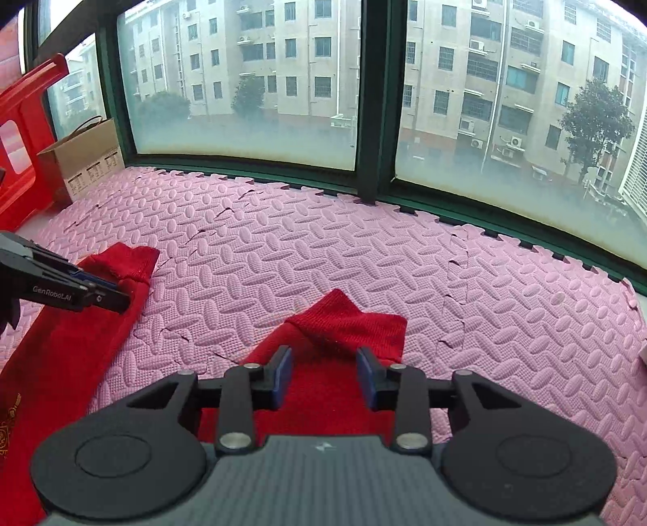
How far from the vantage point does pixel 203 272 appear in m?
0.291

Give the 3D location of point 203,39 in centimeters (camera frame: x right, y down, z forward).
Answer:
(-20.9, -42.1, 36.8)

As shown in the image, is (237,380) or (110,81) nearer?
(237,380)

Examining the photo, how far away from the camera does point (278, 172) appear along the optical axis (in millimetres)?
468

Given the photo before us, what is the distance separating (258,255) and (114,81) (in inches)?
24.13

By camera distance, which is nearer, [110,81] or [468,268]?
[468,268]

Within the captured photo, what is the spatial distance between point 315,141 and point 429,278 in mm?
288

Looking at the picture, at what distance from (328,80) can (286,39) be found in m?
0.097

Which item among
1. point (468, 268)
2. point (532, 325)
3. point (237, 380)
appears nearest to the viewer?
point (237, 380)

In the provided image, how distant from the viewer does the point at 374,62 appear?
0.938 ft

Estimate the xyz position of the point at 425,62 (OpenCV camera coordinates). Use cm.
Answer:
(13.1, -27.7, 29.3)

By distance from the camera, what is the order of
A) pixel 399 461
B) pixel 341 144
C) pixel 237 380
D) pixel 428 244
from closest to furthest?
pixel 399 461, pixel 237 380, pixel 428 244, pixel 341 144

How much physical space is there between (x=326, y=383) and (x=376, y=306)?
0.312ft

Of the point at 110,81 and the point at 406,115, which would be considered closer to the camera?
the point at 406,115

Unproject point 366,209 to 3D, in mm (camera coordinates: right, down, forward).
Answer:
(56, -92, 382)

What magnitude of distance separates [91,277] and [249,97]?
1.232 feet

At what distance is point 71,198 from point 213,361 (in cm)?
56.7

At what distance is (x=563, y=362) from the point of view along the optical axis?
0.202 m

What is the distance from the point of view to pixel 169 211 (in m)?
0.386

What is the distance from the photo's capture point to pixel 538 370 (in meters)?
0.200

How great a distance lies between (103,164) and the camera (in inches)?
20.14

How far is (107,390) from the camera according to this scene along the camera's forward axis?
7.29 inches

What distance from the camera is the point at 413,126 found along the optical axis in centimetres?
35.9
